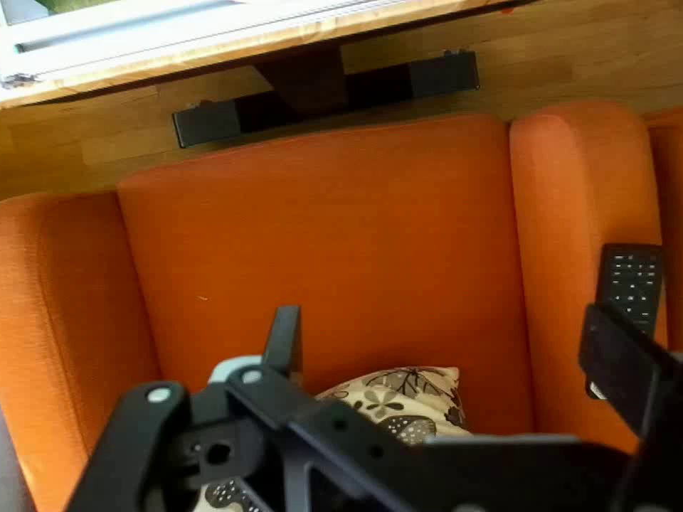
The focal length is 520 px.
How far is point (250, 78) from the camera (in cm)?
118.1
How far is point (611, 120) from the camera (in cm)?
51.9
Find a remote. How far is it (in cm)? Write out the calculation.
Pixel: (629, 289)
Edges: (598, 283), (660, 292)
Span in the image = sqrt((660 - 598)**2 + (292 - 283)**2) = 63 px
True span ~ 5.9 cm
Depth = focal length * true span / span in the image = 520 * 5.9 / 63 = 48.7 cm
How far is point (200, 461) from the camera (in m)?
0.111
